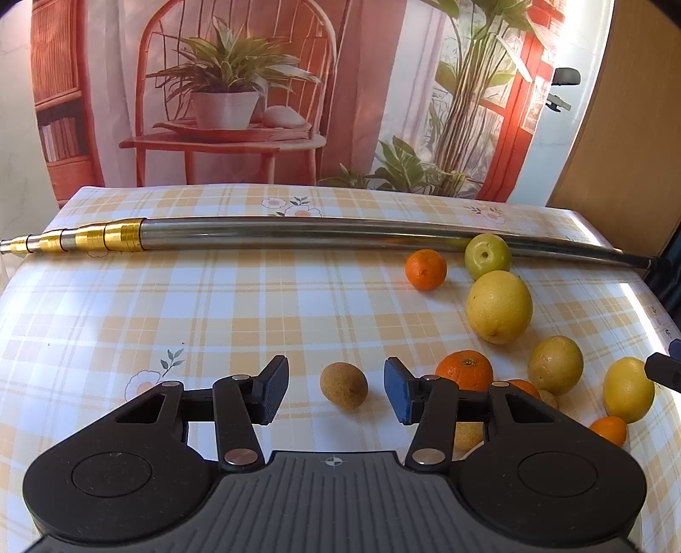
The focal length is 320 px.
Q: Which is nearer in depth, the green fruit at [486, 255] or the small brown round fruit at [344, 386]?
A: small brown round fruit
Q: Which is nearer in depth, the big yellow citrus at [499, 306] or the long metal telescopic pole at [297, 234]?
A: big yellow citrus
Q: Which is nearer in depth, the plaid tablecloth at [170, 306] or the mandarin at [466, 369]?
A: mandarin
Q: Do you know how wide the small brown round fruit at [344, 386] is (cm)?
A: 3.0
